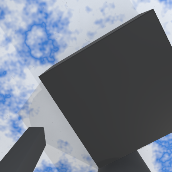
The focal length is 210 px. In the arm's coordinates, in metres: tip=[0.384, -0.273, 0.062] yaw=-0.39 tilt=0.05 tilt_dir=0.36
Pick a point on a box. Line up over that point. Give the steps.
Box: at (123, 89)
Spot straight below the gripper: (105, 98)
Error right in the image: about 0.017 m
Error up in the image: about 0.008 m
Image right, in the arm's axes = (cos(yaw), sin(yaw)) = (cos(-0.39), sin(-0.39)) = (0.925, -0.380)
Image up, in the arm's axes = (-sin(yaw), cos(yaw)) = (0.380, 0.925)
Move = error right * image right + error up * image up = 0.017 * (0.925, -0.380) + 0.008 * (0.380, 0.925) = (0.019, 0.001) m
New position = tip + move = (0.384, -0.273) + (0.019, 0.001) = (0.403, -0.272) m
Distance to move = sqrt(0.019^2 + 0.001^2) = 0.019 m
Lined up to begin with (within 0.02 m)? 0.019 < 0.02, so yes
